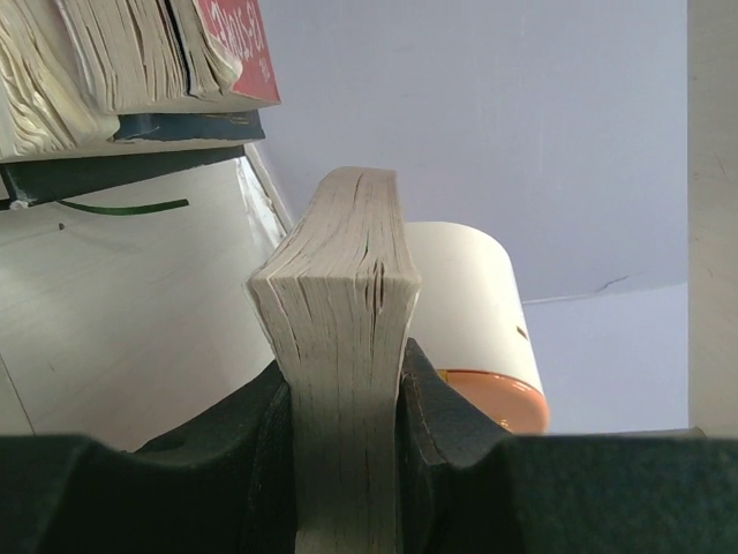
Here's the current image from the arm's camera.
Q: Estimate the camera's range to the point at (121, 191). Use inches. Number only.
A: 8.3
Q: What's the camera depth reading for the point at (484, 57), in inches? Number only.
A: 18.3
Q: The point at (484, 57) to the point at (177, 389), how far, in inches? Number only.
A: 15.7
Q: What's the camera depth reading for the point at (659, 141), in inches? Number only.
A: 21.0
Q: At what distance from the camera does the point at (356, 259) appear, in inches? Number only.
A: 4.2
